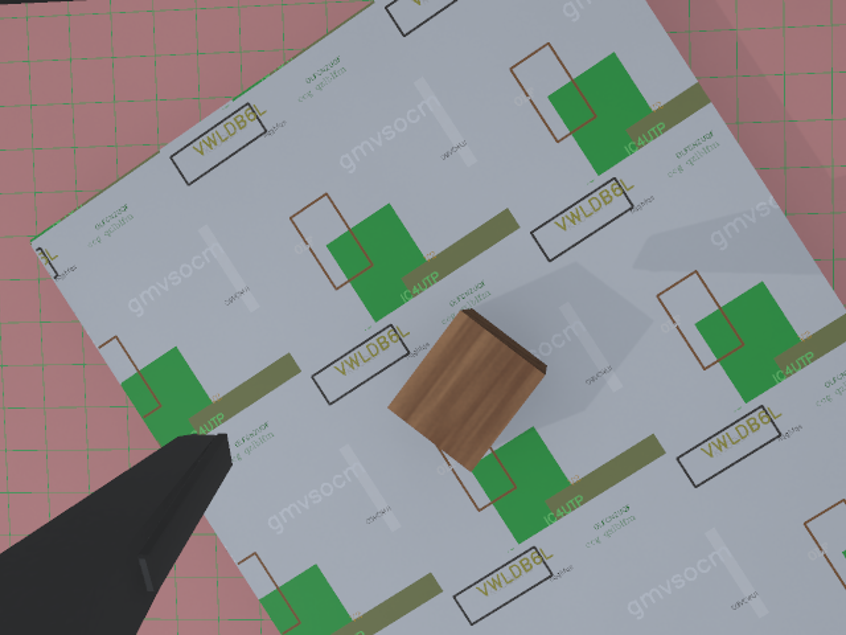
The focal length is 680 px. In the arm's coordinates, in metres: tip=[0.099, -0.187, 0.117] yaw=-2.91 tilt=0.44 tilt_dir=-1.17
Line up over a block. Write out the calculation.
Block: at (468, 388)
Spot straight below the gripper: (570, 406)
Gap right in the picture: about -0.018 m
Gap up in the picture: about 0.004 m
Picture right, in the arm's axes = (cos(yaw), sin(yaw)) = (cos(-2.91), sin(-2.91)) = (-0.973, -0.230)
Picture up, in the arm's axes = (-sin(yaw), cos(yaw)) = (0.230, -0.973)
Move = gap right * picture right + gap up * picture up = -0.018 * (-0.973, -0.230) + 0.004 * (0.230, -0.973) = (0.018, 0.000) m
Target = tip + move = (0.099, -0.187) + (0.018, 0.000) = (0.117, -0.187) m
Length of the move = sqrt(0.018^2 + 0.000^2) = 0.018 m
Lined up already (within 0.02 m)? 0.018 < 0.02, so yes
